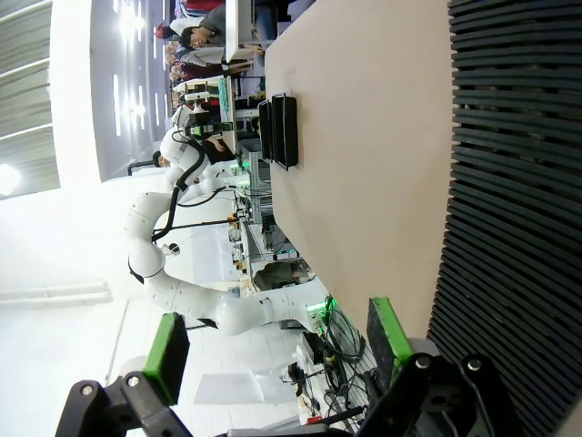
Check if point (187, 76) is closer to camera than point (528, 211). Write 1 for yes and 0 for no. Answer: 0
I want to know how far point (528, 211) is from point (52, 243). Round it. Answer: 4.8 meters
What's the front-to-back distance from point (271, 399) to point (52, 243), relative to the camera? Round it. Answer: 2.4 meters
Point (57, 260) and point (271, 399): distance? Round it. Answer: 4.0 meters
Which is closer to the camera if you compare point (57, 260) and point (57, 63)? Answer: point (57, 63)
